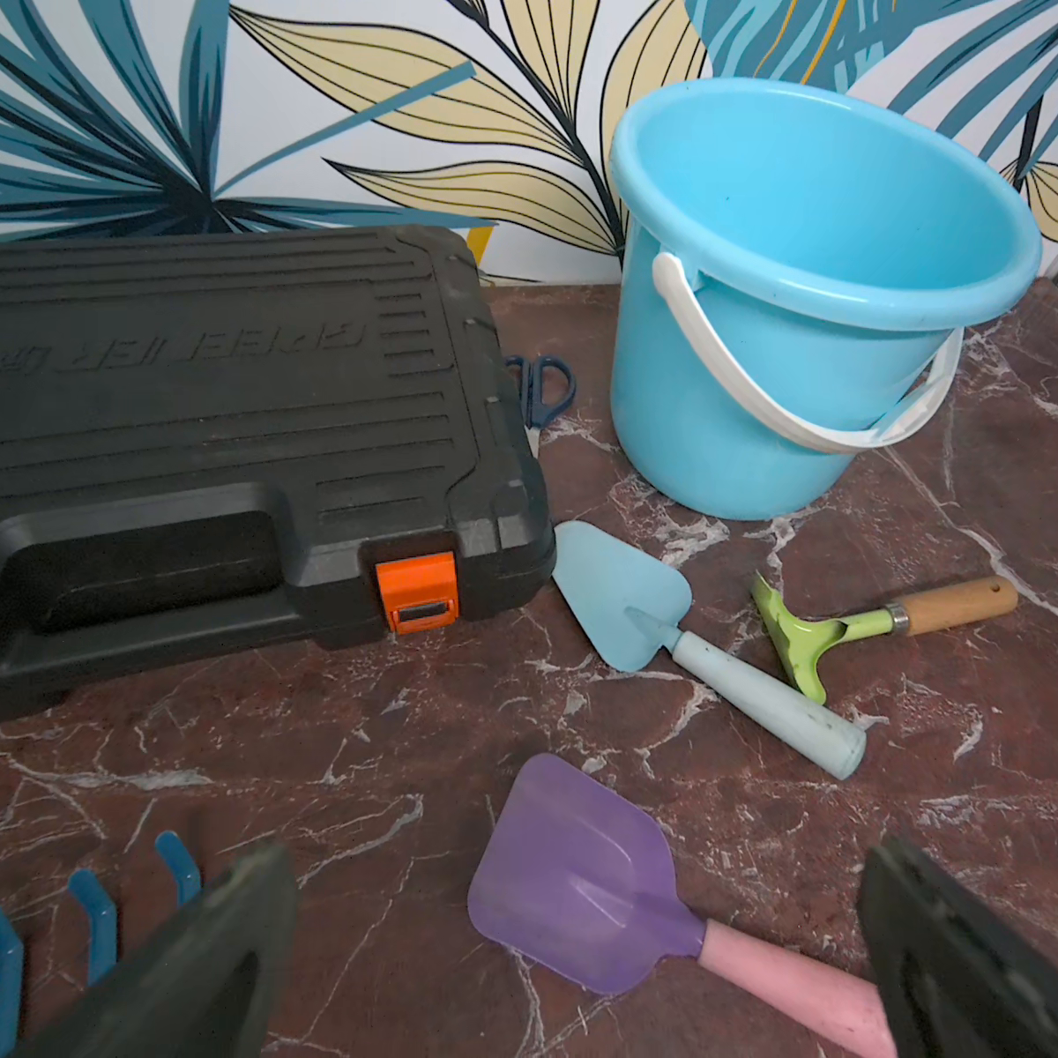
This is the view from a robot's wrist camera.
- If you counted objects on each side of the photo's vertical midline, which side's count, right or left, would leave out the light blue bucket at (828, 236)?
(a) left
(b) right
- (a)
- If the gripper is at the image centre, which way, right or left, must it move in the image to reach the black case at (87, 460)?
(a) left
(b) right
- (a)
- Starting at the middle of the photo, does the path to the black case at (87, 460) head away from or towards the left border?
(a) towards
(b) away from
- (a)
